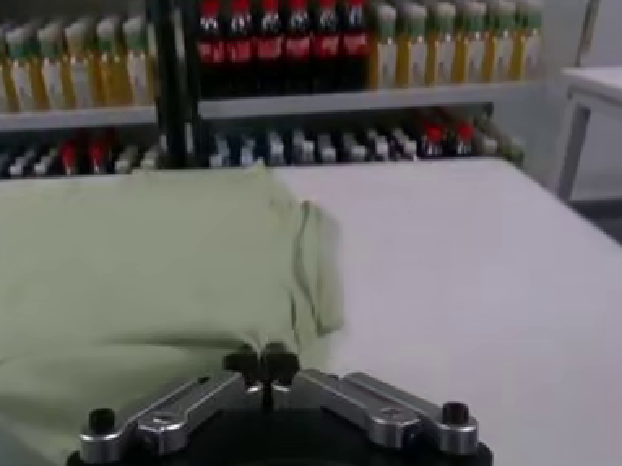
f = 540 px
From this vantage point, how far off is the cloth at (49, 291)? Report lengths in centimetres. 43.6 centimetres.
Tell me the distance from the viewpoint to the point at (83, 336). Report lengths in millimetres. 380 millimetres.
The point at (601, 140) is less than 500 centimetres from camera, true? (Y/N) Y.
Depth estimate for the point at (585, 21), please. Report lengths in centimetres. 129.8 centimetres.
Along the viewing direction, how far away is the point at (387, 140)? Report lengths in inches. 60.4 inches.
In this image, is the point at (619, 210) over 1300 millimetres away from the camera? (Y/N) Y.
